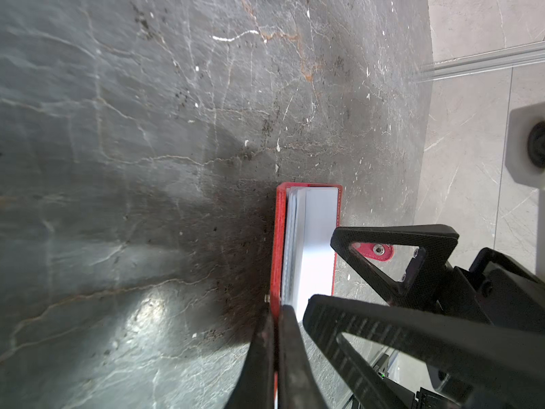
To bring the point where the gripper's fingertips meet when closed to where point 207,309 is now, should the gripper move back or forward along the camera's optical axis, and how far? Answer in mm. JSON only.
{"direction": "forward", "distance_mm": 24}

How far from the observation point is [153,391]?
10.5cm

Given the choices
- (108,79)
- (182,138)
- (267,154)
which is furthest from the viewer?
(267,154)

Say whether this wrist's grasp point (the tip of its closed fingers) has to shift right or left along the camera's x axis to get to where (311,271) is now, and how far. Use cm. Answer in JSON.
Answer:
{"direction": "right", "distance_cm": 3.0}

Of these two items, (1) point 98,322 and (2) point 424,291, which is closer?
(1) point 98,322

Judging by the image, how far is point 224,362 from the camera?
0.437 feet

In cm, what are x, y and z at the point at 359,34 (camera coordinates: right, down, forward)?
(9.0, -16.3, 22.6)

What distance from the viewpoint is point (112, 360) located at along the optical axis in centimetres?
9.1

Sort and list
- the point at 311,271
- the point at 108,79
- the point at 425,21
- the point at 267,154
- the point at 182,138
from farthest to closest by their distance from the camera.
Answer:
the point at 425,21 → the point at 311,271 → the point at 267,154 → the point at 182,138 → the point at 108,79

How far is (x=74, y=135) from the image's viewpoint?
7.3 cm

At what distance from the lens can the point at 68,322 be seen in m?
0.079

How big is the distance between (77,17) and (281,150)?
0.352 ft

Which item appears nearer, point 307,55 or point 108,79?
point 108,79

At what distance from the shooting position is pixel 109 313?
0.088 metres

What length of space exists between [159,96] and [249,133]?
50 mm

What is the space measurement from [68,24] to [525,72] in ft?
3.100

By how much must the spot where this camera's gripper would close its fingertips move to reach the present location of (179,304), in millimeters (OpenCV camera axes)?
(-44, -4, 12)

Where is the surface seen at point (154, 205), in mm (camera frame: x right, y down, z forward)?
(-48, 0, 94)

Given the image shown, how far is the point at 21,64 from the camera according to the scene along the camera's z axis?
6.3 cm

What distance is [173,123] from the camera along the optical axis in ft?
0.315

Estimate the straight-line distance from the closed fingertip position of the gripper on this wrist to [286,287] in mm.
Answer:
55

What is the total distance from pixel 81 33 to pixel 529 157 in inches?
7.07

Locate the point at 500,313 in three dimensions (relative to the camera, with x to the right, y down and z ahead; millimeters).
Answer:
(101, 45, 100)

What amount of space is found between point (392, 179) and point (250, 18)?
0.359 m

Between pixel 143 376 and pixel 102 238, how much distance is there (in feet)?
0.195

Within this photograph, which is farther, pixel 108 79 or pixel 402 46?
pixel 402 46

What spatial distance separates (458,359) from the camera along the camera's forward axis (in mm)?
71
